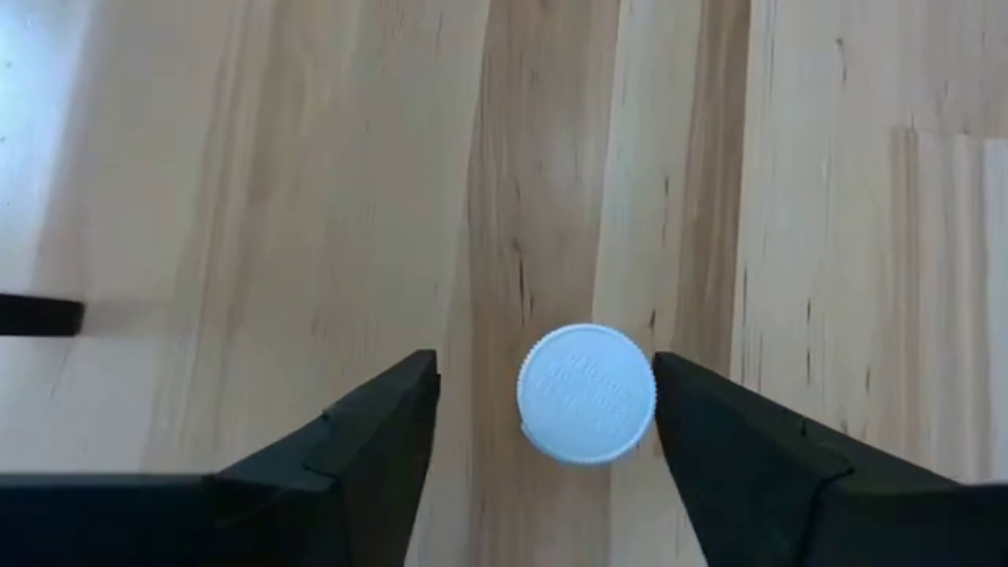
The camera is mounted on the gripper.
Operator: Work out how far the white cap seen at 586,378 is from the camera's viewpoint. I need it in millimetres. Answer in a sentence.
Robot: The white cap seen at 586,378 lies at roughly 94 millimetres from the camera.
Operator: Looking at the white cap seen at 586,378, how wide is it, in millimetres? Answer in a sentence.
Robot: The span of the white cap seen at 586,378 from edge to edge is 25 millimetres.
